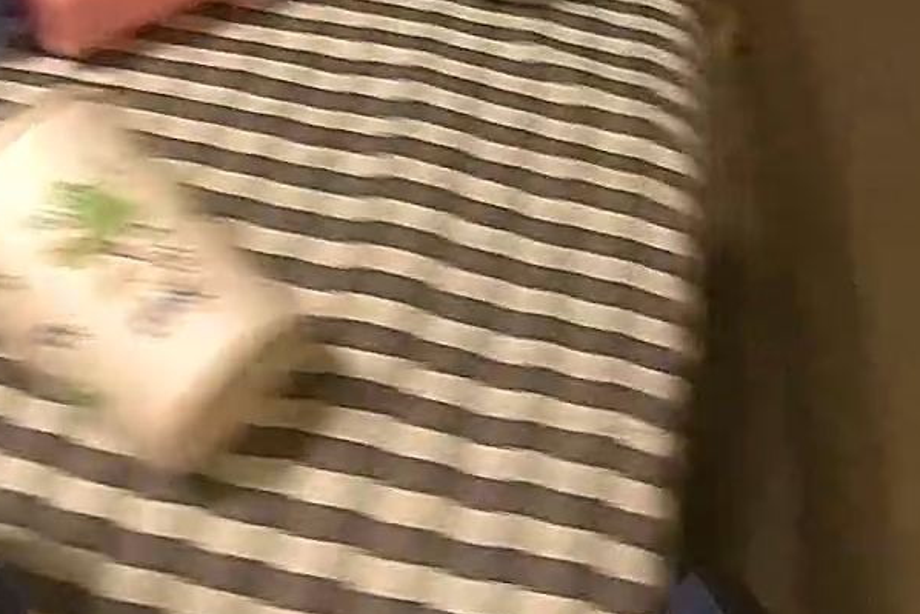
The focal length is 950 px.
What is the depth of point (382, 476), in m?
0.242
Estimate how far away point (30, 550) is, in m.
0.225
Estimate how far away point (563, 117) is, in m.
0.323
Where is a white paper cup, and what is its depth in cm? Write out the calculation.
Location: (62, 242)
Opposite edges: (29, 367), (192, 204)
Size in the image = √((192 - 29)² + (367 - 204)²) = 231 px
Physical size ≈ 5.5 cm
Depth = focal length · physical size / size in the image = 950 · 5.5 / 231 = 22.6 cm
